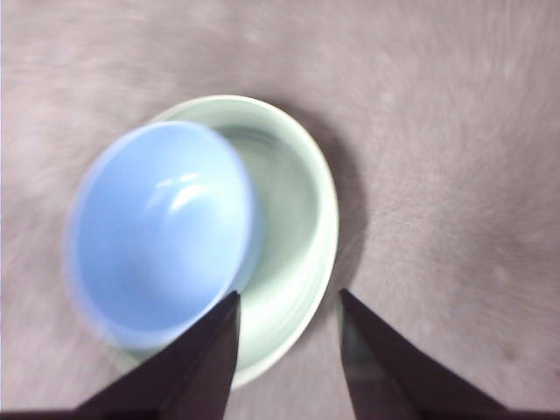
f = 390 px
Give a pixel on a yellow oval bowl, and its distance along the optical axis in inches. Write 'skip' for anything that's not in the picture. skip
